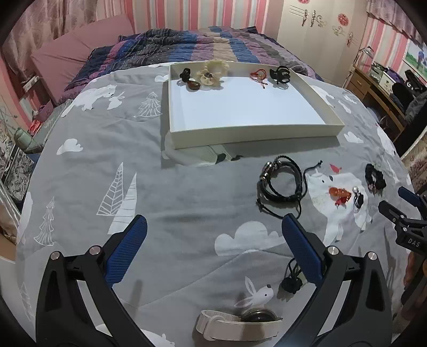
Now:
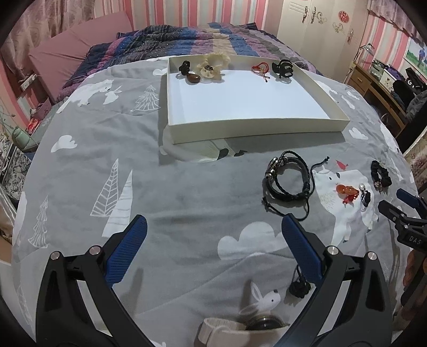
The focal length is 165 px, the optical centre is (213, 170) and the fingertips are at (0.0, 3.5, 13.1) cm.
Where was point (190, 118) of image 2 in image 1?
[190, 125]
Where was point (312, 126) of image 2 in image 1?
[307, 131]
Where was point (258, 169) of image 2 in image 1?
[253, 173]
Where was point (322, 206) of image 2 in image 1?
[315, 207]
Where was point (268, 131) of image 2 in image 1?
[263, 136]
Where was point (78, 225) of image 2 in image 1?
[84, 223]
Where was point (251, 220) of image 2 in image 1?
[246, 220]
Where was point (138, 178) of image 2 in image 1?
[142, 181]
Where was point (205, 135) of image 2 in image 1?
[205, 141]
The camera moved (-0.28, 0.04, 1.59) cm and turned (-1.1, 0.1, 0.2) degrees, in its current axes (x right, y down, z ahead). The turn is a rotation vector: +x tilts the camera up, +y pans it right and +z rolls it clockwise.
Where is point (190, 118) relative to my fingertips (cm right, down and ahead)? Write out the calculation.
Same point in image 1: (190, 125)
Lens distortion: small
Without the rotation = (190, 125) rotated by (1.1, -0.1, -0.2) degrees = (189, 122)
Parallax in y = 122 - 118 = 4 px, too small to triangulate
Estimated depth: about 23.3 cm
Right of the camera: about -3.3 cm
Down from the camera: about -7.6 cm
Offset = (right, down, depth) - fingertips = (-3.3, -7.6, 23.3) - (0.0, 3.5, 13.1) = (-3.3, -11.1, 10.2) cm
Would the fingertips close on that exact spot? no
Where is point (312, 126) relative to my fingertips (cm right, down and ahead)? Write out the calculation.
Same point in image 1: (307, 131)
Lens distortion: too large to triangulate
Estimated depth: about 22.5 cm
Right of the camera: about 16.0 cm
Down from the camera: about -7.1 cm
Offset = (right, down, depth) - fingertips = (16.0, -7.1, 22.5) - (0.0, 3.5, 13.1) = (16.0, -10.6, 9.4) cm
Would the fingertips close on that exact spot? no
